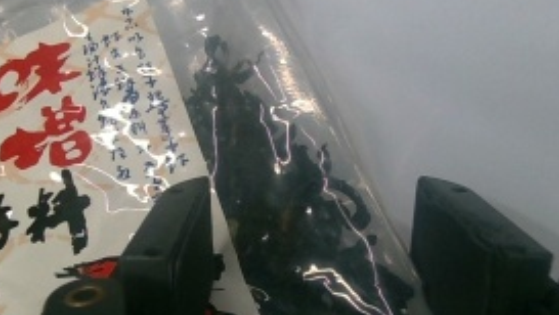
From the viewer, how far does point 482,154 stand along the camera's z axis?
4.74 inches

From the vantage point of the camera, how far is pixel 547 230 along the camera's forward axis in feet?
0.355

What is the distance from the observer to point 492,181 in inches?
4.60

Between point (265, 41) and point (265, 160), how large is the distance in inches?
1.60

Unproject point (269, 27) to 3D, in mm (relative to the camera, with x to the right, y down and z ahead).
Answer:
(-3, -39, 135)

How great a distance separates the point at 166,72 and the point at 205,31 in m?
0.018

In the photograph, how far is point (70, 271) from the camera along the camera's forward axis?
102mm

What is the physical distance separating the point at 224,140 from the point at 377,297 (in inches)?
2.13

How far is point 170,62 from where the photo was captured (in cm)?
13.1

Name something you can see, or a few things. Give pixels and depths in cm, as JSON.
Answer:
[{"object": "bag", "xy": [46, 140], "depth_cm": 12.3}]

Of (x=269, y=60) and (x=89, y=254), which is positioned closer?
(x=89, y=254)

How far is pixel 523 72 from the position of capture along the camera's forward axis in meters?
0.127

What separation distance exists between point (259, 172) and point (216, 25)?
0.054 metres

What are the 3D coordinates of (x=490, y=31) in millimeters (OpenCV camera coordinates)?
(63, -38, 136)

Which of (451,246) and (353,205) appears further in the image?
(353,205)

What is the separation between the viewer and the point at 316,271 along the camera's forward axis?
0.310 ft

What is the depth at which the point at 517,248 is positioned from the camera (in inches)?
2.64

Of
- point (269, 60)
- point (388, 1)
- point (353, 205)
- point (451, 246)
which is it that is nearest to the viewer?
point (451, 246)
